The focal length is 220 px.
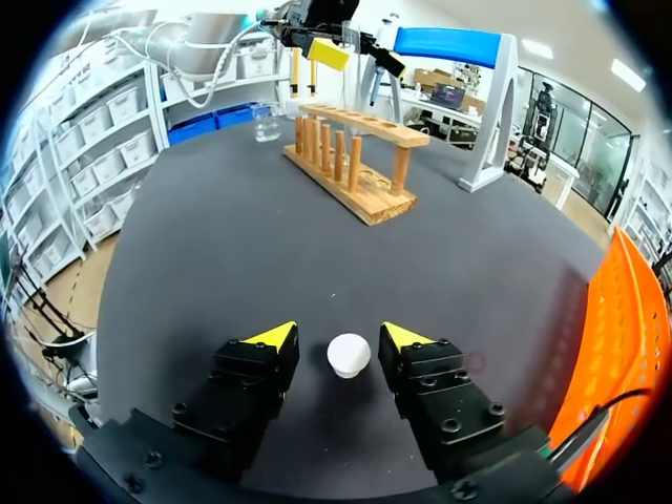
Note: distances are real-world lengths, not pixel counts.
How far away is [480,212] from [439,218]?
0.073m

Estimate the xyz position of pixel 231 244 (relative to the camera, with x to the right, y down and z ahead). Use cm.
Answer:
(-10.3, -0.1, 19.2)

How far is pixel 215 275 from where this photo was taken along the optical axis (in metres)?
0.164

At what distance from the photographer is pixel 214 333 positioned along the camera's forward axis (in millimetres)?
127

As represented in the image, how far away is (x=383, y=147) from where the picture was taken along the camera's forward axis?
39.6 centimetres

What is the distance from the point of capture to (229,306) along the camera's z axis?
0.472ft

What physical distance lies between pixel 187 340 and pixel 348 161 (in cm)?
27.9

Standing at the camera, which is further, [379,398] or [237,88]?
[237,88]

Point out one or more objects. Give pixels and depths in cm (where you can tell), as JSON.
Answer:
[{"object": "rack", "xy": [357, 160], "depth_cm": 20.9}, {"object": "glass beaker", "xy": [267, 126]}, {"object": "small white stopper", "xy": [349, 355], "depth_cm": 9.8}]

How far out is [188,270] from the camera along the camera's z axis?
6.53 inches

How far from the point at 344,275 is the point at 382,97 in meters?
2.522

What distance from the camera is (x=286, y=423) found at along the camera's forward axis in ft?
0.293

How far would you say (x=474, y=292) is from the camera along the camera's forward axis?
0.155 metres

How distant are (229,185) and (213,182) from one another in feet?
0.127

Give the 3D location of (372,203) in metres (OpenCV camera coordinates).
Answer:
(0.032, -0.042, 0.218)

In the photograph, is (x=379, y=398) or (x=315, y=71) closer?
(x=379, y=398)

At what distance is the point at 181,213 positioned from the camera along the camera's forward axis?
0.231 metres

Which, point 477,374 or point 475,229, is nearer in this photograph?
point 477,374
